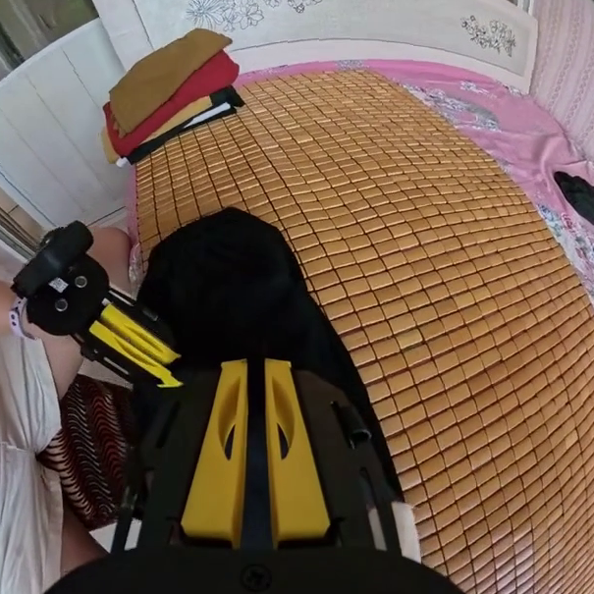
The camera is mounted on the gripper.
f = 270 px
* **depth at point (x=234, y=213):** 18.5 inches.
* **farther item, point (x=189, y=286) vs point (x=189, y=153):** Point (x=189, y=153).
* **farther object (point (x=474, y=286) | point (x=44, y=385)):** Point (x=474, y=286).
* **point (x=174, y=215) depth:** 20.6 inches.
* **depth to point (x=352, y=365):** 14.3 inches.
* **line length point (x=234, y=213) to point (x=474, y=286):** 17.1 inches.
